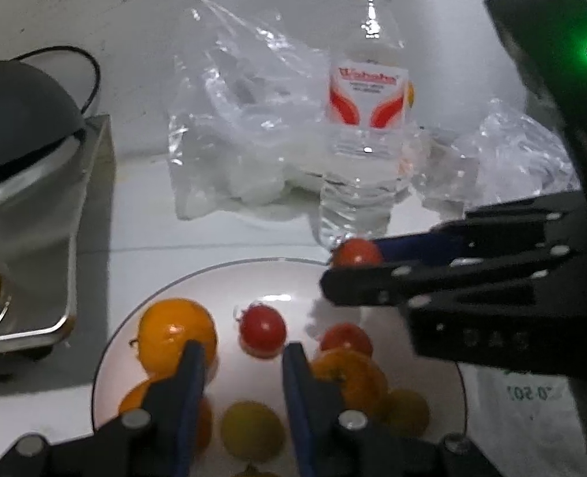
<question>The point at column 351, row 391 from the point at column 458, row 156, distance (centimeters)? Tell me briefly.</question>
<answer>Around 27.8 centimeters.</answer>
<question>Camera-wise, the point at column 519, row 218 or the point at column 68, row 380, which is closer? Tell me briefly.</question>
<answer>The point at column 519, row 218 sits closer.</answer>
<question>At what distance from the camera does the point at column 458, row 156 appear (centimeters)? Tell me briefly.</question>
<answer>The depth is 32.1 centimeters.</answer>
